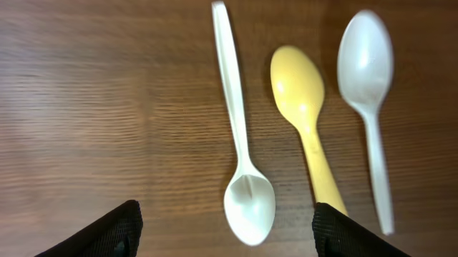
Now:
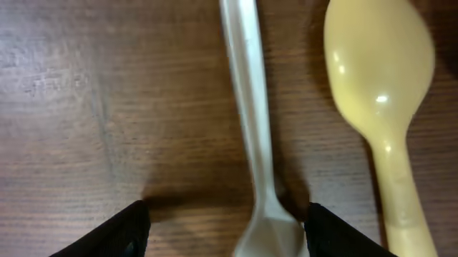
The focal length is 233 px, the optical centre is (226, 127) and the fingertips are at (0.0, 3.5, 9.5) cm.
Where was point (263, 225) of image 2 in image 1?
[242, 178]
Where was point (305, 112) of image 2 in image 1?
[263, 113]
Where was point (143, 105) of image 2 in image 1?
[172, 106]
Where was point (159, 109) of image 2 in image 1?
[181, 109]
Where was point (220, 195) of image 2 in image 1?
[215, 162]
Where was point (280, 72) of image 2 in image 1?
[249, 91]
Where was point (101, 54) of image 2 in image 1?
[150, 78]
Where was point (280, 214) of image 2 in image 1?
[251, 171]
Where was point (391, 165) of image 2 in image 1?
[310, 143]
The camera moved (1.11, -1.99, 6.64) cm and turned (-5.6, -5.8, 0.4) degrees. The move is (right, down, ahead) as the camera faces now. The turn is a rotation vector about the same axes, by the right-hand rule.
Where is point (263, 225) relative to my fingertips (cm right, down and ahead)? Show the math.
In image 1: (242, 178)
Lens distortion: small
With the camera's turn undone = (242, 178) rotated by (5.6, 5.8, -0.4) degrees = (266, 155)
Disparity in y = 155 - 225 = -70 px
Pixels from centre = 155 - 127 = 28 px
Depth = (focal length * move down - pixels from centre * move ahead) / disparity = (233 * (-1.99) - 28 * 6.64) / (-70) = (-463.67 - 185.92) / (-70) = -649.59 / (-70) = 9.3 cm
Right of the camera = (x - centre x) * depth / focal length = (263 - 226) * 9.3 / 233 = 1.5 cm
Down from the camera = (y - centre y) * depth / focal length = (225 - 127) * 9.3 / 233 = 3.9 cm
From the fingertips = (right, down, depth) - fingertips = (1.5, 3.9, 9.3) - (0.0, 3.5, 9.5) = (1.5, 0.4, -0.2) cm
Between the fingers? yes
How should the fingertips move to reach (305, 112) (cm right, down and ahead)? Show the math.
In image 1: (263, 113)
Lens distortion: small
With the camera's turn undone = (263, 113) rotated by (5.6, 5.8, -0.4) degrees = (288, 89)
Disparity in y = 89 - 112 = -23 px
Pixels from centre = 89 - 127 = -38 px
Depth = (focal length * move down - pixels from centre * move ahead) / disparity = (233 * (-1.99) - (-38) * 6.64) / (-23) = (-463.67 - (-252.32)) / (-23) = -211.35 / (-23) = 9.2 cm
Right of the camera = (x - centre x) * depth / focal length = (305 - 226) * 9.2 / 233 = 3.1 cm
Down from the camera = (y - centre y) * depth / focal length = (112 - 127) * 9.2 / 233 = -0.6 cm
From the fingertips = (right, down, depth) - fingertips = (3.1, -0.6, 9.2) - (0.0, 3.5, 9.5) = (3.1, -4.1, -0.3) cm
Between the fingers? no
